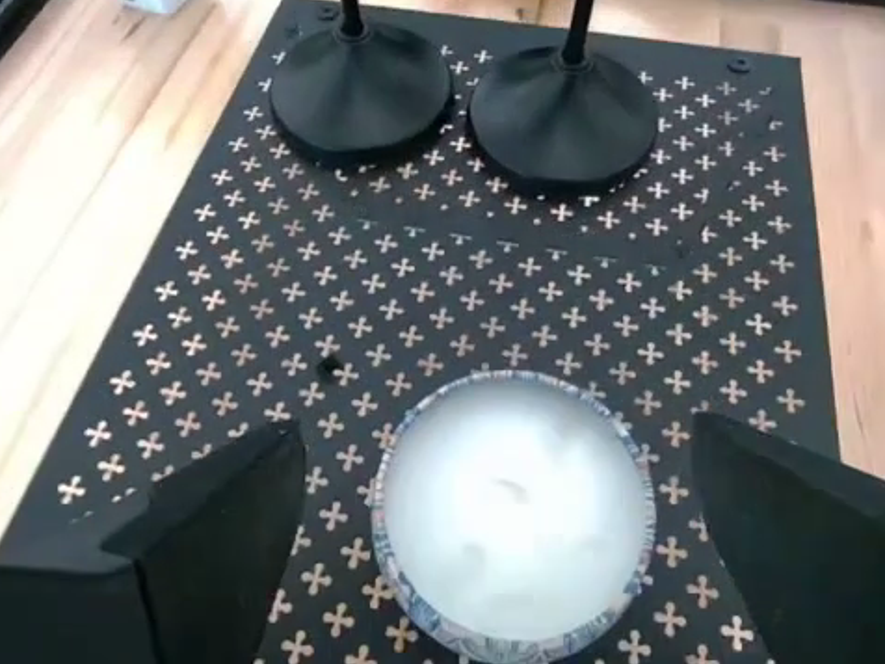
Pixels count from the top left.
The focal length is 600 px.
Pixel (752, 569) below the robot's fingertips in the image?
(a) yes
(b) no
(a) yes
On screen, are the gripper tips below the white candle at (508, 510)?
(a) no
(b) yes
(a) no
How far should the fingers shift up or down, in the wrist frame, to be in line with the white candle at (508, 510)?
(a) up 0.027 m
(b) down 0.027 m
(b) down 0.027 m
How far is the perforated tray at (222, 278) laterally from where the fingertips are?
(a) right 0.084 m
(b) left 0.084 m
(b) left 0.084 m
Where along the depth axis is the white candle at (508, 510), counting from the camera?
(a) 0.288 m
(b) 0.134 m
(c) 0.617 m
(b) 0.134 m
